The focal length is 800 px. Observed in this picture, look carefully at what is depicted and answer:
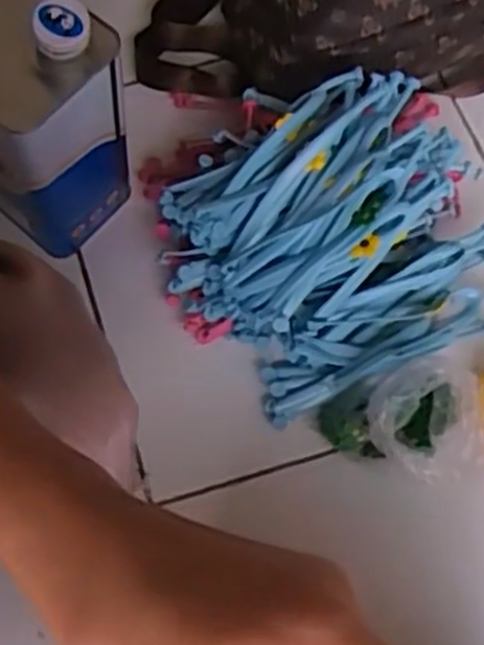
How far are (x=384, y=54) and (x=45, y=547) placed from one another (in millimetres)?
585

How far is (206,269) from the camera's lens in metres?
0.678

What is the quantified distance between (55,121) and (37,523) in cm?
35.9

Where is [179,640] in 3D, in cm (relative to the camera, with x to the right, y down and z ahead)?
(-1.6, 7.5, 20.2)

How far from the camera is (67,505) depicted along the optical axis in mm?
228

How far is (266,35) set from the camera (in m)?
0.710

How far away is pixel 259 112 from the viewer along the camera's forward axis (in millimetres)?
715

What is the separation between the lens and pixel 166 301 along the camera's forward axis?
0.717m

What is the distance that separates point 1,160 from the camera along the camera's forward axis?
1.881 ft

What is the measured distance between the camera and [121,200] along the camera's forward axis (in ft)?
2.379

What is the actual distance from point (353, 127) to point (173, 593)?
49.6 cm

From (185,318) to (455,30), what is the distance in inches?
13.27

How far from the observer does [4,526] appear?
227mm

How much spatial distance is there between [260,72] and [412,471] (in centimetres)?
36.7

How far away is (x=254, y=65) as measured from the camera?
731mm

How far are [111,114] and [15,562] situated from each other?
42.3 centimetres

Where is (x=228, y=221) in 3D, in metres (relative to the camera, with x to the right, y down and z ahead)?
(-0.012, -0.084, 0.655)

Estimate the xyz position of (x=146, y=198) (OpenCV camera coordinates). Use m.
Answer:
(-0.089, -0.117, 0.737)
